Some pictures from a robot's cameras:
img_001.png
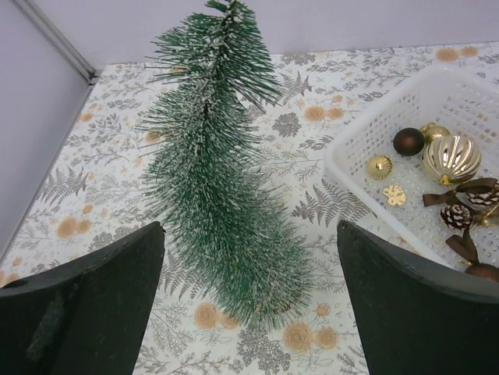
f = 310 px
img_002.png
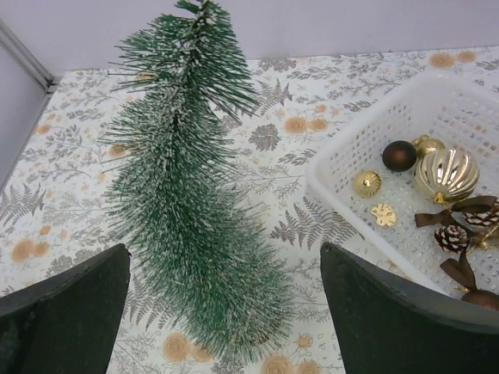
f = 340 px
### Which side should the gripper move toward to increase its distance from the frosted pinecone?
left

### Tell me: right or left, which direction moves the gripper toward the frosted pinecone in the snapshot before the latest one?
right

